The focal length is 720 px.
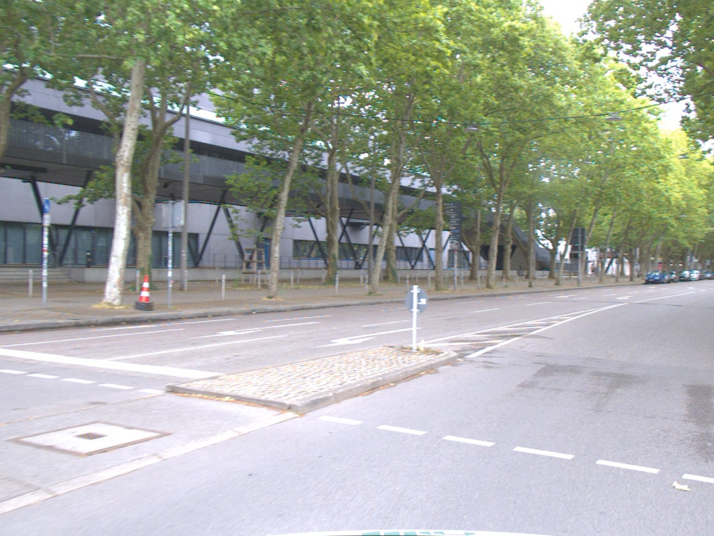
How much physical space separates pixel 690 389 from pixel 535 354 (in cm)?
343

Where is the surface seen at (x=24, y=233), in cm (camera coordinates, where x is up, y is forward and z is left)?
(206, 4640, 2104)

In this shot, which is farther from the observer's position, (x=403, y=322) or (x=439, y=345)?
(x=403, y=322)

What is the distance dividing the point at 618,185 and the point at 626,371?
160 feet

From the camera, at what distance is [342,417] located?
7339 mm

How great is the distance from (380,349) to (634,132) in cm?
5197

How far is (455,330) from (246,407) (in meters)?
10.0

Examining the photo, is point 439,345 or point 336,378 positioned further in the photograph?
point 439,345

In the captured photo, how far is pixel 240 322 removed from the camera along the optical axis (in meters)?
19.2

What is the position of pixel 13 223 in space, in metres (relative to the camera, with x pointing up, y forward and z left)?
(2.67, 45.56, 21.36)

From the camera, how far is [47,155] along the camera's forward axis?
111 feet

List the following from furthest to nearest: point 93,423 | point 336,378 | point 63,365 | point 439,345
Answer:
point 439,345
point 63,365
point 336,378
point 93,423

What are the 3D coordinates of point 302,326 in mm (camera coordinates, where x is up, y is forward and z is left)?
(-1358, 17655, 1332)

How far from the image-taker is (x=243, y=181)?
36621mm

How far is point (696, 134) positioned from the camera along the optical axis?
41.0 m

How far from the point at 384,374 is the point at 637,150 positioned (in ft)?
196

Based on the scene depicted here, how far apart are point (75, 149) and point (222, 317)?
58.2 feet

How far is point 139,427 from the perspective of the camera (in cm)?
643

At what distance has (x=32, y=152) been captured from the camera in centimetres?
3318

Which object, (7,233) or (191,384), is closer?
(191,384)

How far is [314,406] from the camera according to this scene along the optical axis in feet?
24.7

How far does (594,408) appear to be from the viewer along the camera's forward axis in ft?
26.2

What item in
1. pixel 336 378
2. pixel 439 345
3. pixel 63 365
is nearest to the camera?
pixel 336 378
